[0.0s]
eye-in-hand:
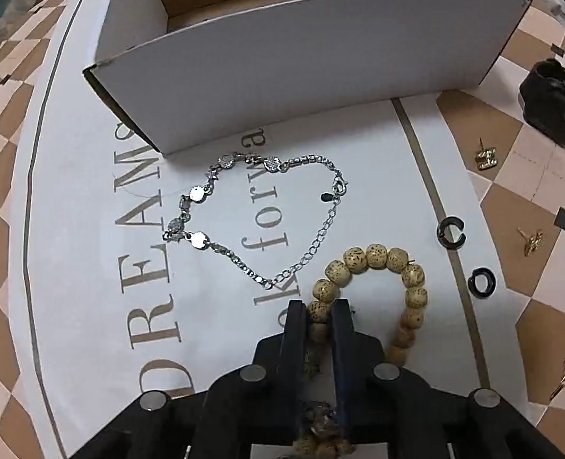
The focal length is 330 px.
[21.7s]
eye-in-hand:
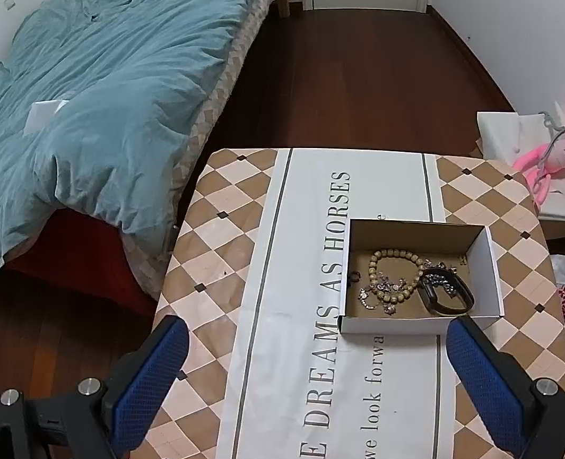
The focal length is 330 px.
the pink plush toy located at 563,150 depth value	26.3 in
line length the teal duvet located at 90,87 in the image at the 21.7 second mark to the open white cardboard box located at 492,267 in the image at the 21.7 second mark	26.6 in
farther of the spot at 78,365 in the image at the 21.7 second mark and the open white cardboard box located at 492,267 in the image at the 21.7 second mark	The spot at 78,365 in the image at the 21.7 second mark
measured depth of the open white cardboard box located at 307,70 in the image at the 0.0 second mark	4.7 in
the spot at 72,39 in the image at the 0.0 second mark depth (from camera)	7.9 in
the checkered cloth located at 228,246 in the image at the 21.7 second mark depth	18.1 in
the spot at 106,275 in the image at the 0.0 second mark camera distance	5.7 in
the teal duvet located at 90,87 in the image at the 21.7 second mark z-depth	18.5 in
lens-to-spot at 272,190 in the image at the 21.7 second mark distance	20.0 in
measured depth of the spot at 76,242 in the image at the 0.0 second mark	5.9 in
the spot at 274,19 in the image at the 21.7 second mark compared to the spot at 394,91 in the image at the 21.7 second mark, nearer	The spot at 394,91 in the image at the 21.7 second mark
